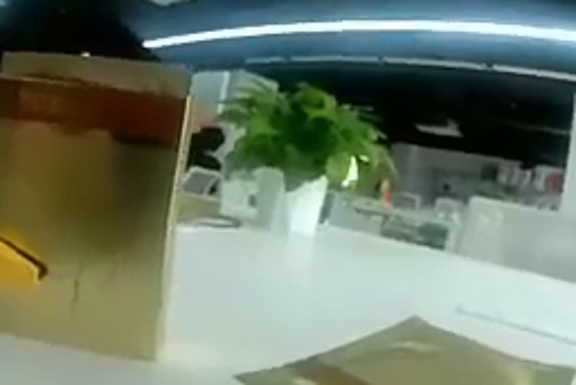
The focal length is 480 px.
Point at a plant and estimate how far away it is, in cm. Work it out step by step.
Location: (298, 133)
Edges: (307, 84), (307, 181)
Size in pixels = 181 - 84 = 97 px
Real size: about 19.9 cm
Distance = focal length * real size / size in pixels = 480 * 19.9 / 97 = 98.5 cm
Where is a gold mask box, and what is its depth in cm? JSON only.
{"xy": [84, 145], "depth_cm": 23.3}
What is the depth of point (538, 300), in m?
0.692
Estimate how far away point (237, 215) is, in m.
1.122
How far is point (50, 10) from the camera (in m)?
4.230
